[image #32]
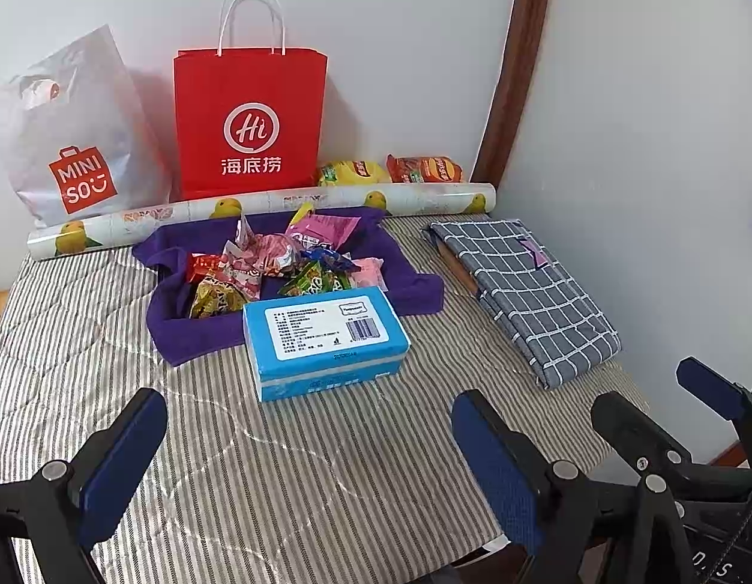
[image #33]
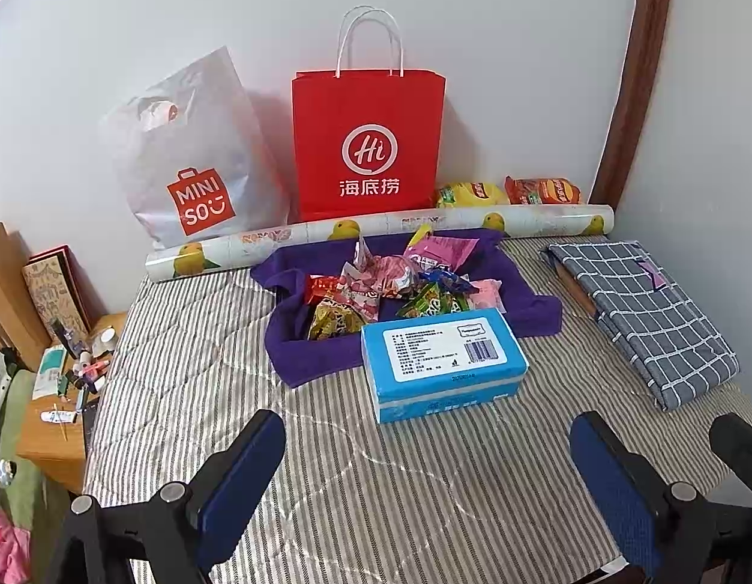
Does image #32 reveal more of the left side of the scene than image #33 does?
no
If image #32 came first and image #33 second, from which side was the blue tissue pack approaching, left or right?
left
